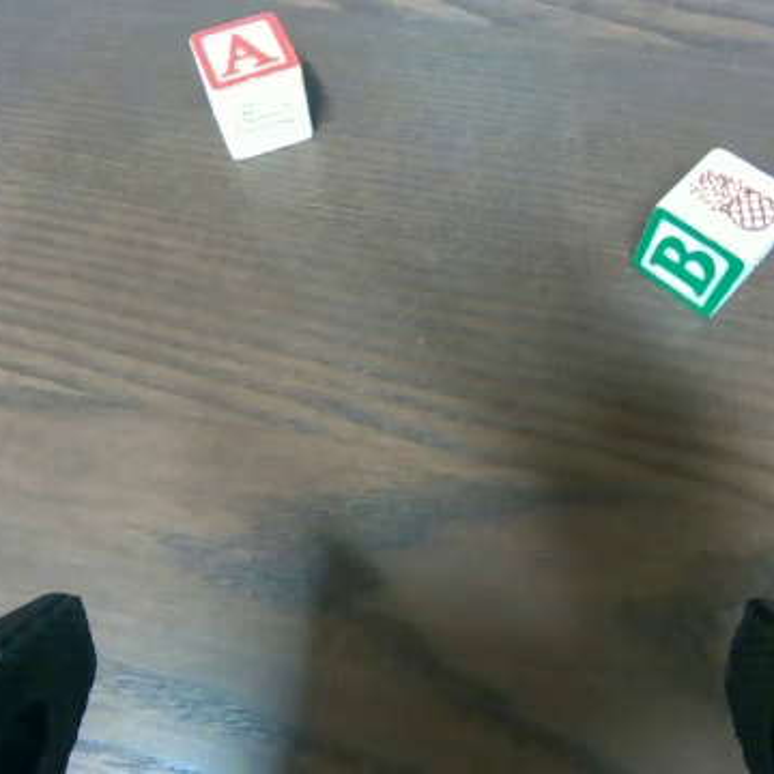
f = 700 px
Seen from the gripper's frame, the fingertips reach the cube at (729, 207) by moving 9.1 cm to the right, 3.2 cm up and 12.4 cm forward.
